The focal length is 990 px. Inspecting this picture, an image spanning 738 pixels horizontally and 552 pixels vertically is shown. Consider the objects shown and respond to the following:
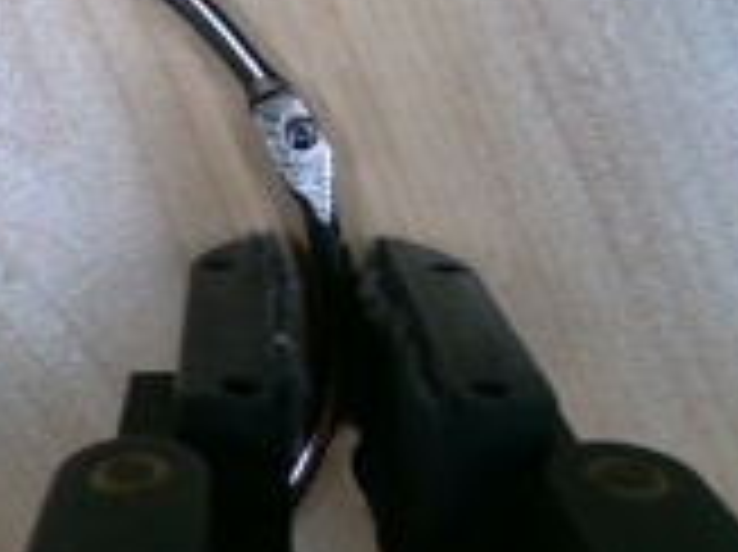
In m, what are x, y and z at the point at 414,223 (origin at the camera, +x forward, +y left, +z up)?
(0.108, -0.005, 0.006)

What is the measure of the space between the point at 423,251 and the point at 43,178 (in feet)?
0.136

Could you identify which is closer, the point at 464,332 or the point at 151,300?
the point at 464,332

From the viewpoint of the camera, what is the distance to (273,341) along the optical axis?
78 millimetres

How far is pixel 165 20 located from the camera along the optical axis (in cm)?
9.9

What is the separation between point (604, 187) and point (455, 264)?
0.018 m

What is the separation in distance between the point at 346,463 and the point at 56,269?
38 millimetres

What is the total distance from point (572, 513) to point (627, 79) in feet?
0.176

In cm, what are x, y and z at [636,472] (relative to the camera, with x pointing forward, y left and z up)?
(7.4, -1.9, -1.4)

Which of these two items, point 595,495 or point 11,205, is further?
point 11,205

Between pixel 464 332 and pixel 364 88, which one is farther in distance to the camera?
pixel 364 88

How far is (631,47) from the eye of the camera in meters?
0.105

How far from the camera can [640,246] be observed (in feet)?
0.368

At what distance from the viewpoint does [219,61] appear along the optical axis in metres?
0.100

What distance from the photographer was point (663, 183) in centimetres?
11.0

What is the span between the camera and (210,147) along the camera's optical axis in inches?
4.06

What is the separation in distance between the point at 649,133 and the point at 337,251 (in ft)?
0.118

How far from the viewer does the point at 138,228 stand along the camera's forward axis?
10.5 centimetres

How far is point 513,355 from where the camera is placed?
7.9 centimetres

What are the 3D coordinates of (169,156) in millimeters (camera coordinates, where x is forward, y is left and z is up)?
(103, 21, 13)

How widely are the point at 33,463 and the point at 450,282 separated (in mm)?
56
